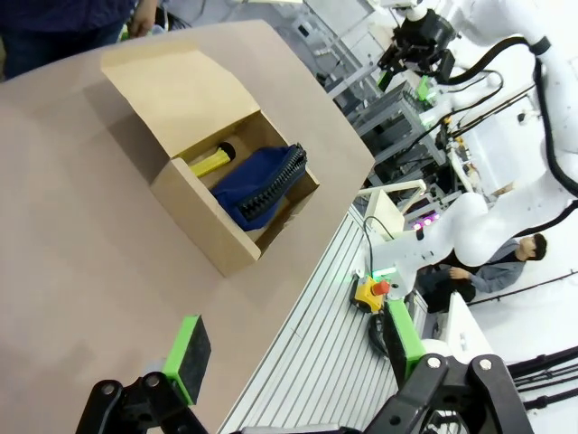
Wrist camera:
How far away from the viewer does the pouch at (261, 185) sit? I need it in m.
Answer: 0.433 m
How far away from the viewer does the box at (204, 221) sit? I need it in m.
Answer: 0.441 m
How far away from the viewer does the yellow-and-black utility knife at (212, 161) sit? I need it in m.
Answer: 0.552 m
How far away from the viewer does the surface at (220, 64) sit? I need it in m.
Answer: 0.685 m
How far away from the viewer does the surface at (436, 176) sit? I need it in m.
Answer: 2.527 m
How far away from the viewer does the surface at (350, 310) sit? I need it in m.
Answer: 0.869 m
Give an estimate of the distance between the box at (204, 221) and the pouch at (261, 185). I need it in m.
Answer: 0.093 m
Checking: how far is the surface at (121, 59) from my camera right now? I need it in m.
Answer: 0.405 m
